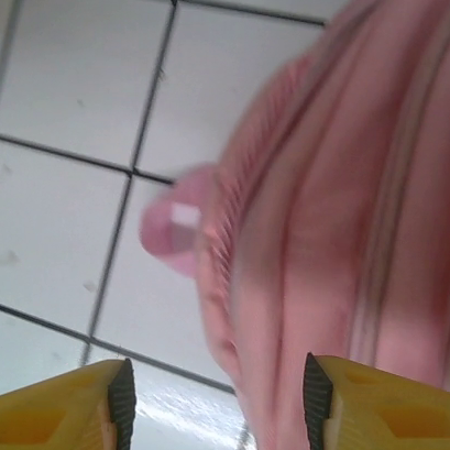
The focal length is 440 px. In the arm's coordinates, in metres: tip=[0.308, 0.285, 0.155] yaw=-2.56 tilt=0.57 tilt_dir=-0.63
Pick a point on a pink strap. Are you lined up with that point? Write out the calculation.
Pink strap: pixel (171, 218)
Going straight down, the gripper lands at: (254, 329)
Gap right in the image ≈ -0.055 m
Gap up in the image ≈ 0.046 m
Image right, in the arm's axes = (cos(yaw), sin(yaw)) = (cos(-2.56), sin(-2.56)) = (-0.836, -0.549)
Image up, in the arm's axes = (-sin(yaw), cos(yaw)) = (0.549, -0.836)
Move = gap right · image right + gap up · image up = -0.055 · (-0.836, -0.549) + 0.046 · (0.549, -0.836) = (0.071, -0.008) m
Goal = tip + move = (0.308, 0.285) + (0.071, -0.008) = (0.379, 0.277) m
Length of the move = √(0.071² + (-0.008)²) = 0.071 m
Lined up (within 0.02 m)? 0.071 ≥ 0.02, so no
